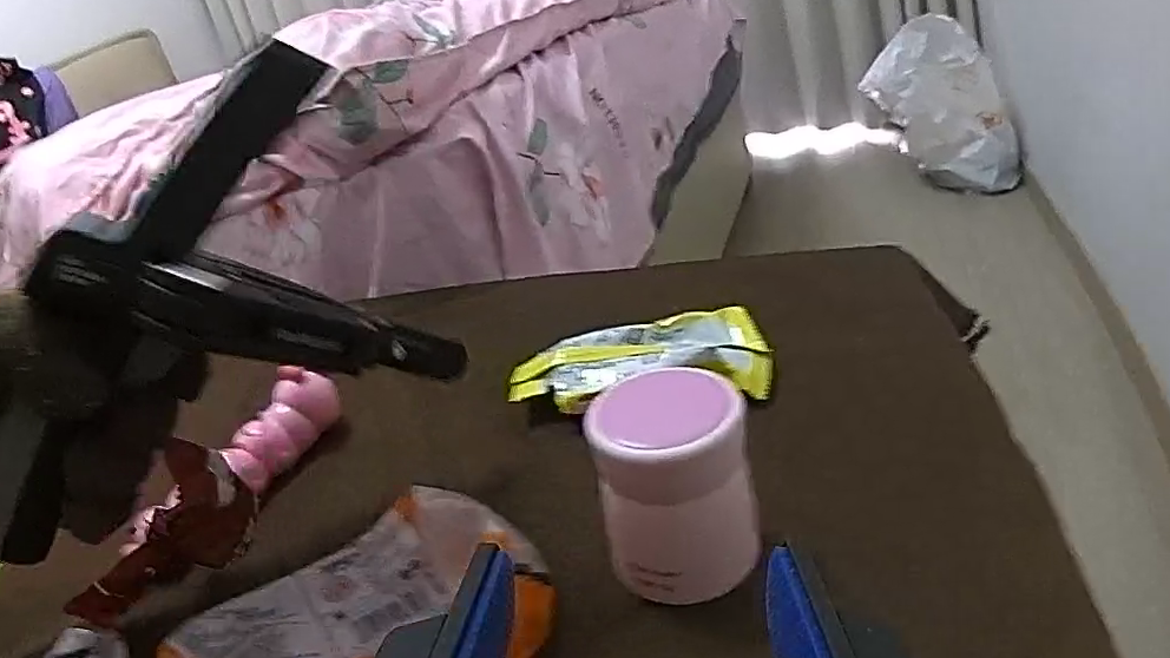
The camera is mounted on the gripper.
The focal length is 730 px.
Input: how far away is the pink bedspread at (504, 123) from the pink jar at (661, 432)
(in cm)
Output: 46.3 centimeters
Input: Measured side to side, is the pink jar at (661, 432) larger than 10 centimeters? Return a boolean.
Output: False
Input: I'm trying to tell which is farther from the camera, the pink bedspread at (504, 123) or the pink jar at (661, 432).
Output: The pink bedspread
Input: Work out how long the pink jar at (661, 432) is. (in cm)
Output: 8.0 centimeters
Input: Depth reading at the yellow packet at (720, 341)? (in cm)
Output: 36.1 centimeters
